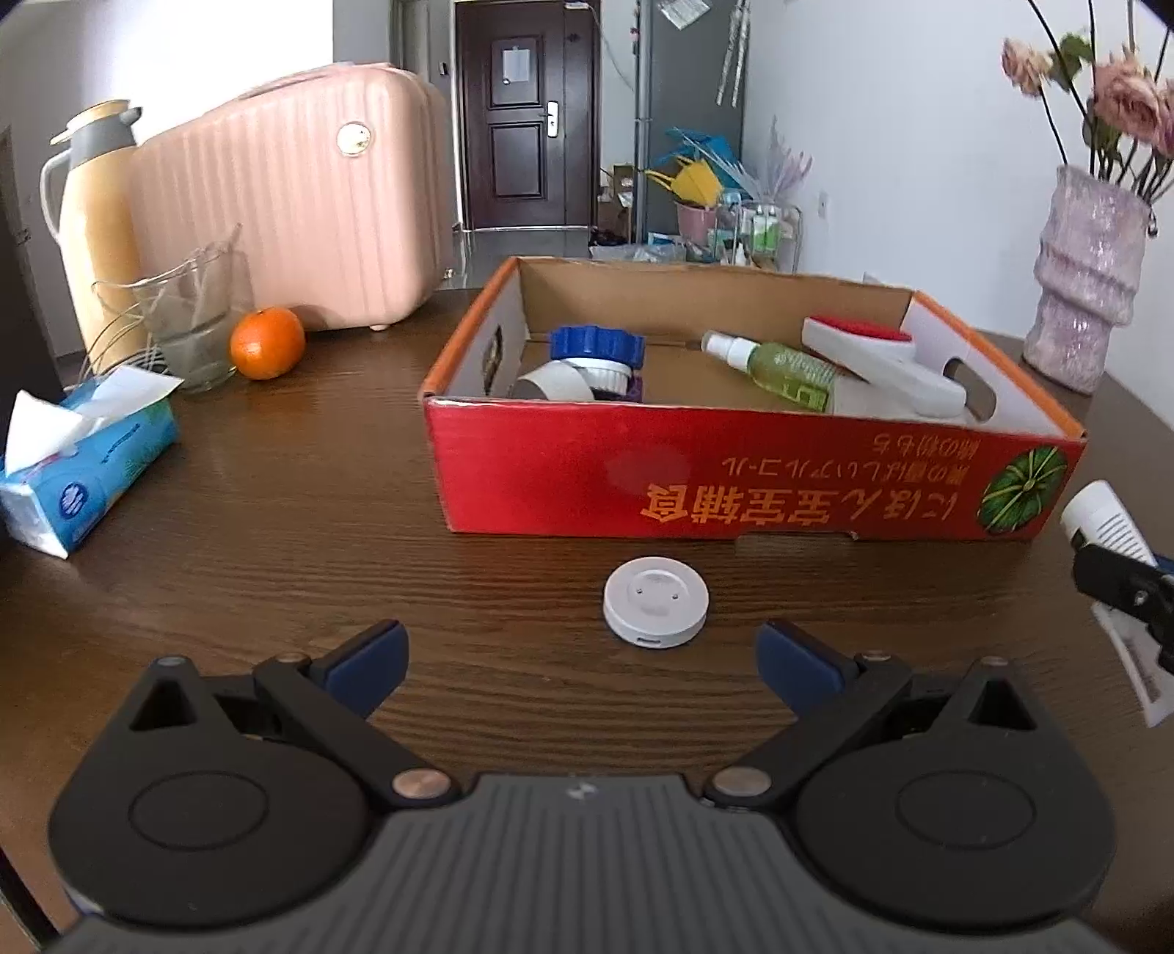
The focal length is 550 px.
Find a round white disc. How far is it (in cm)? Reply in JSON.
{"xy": [655, 600], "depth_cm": 20.7}
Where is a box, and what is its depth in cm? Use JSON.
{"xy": [734, 478], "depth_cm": 22.0}
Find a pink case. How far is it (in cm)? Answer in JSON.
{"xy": [309, 213], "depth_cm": 37.1}
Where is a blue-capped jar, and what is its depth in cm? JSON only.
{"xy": [596, 353], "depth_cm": 29.1}
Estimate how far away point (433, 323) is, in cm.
46.6
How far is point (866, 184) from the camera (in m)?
1.25
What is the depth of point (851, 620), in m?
0.21
